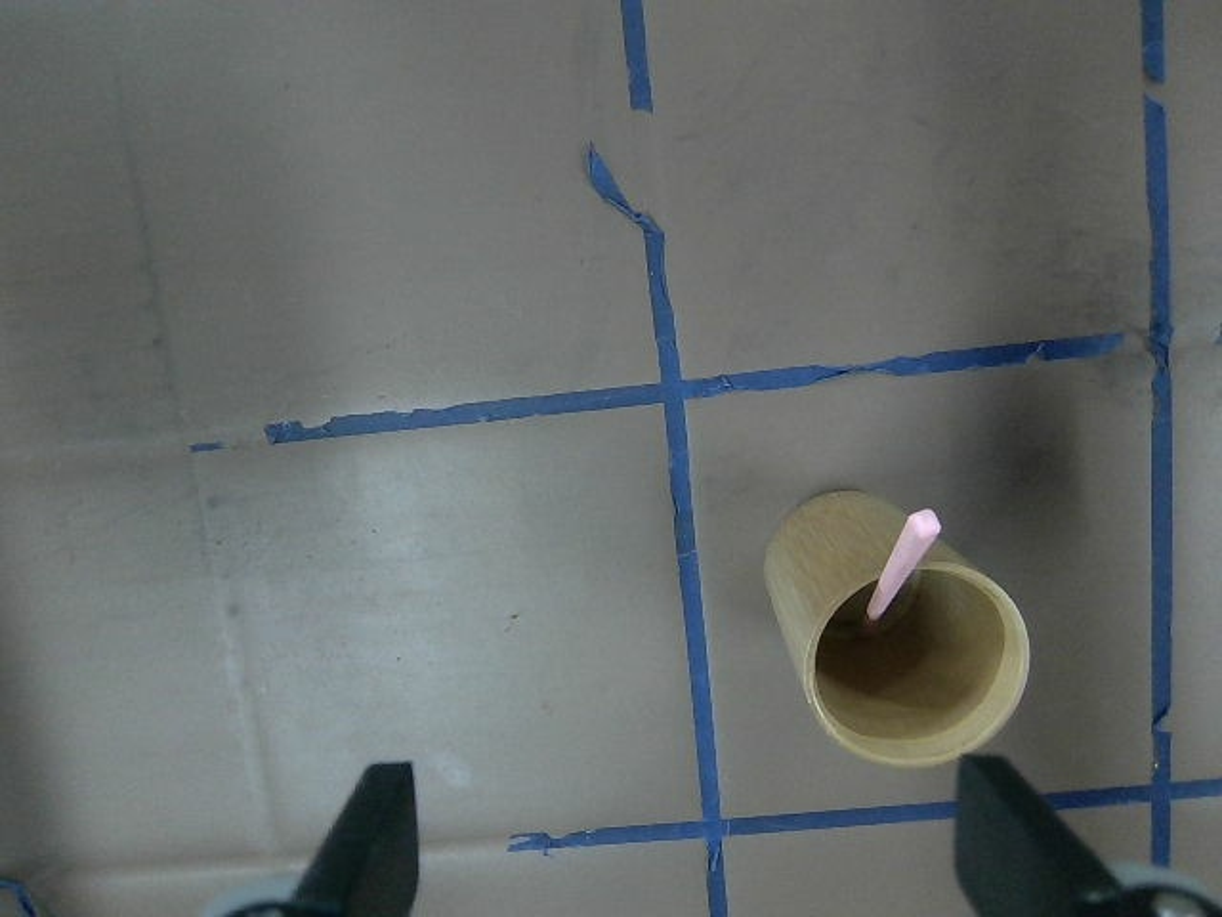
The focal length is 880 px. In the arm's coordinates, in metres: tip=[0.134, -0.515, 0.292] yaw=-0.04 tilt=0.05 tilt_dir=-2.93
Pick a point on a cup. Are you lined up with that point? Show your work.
Cup: at (913, 686)
Spot straight below the gripper: (670, 511)
Error right in the image ~ 0.105 m
Error up in the image ~ -0.066 m
Image right, in the arm's axes = (cos(yaw), sin(yaw)) = (cos(-0.04), sin(-0.04)) = (0.999, -0.040)
Image up, in the arm's axes = (-sin(yaw), cos(yaw)) = (0.040, 0.999)
Move = error right * image right + error up * image up = 0.105 * (0.999, -0.040) + (-0.066) * (0.040, 0.999) = (0.102, -0.070) m
Goal = tip + move = (0.134, -0.515) + (0.102, -0.070) = (0.236, -0.585) m
Length of the move = sqrt(0.102**2 + (-0.070)**2) = 0.124 m
Lined up (within 0.02 m)? 0.124 >= 0.02, so no
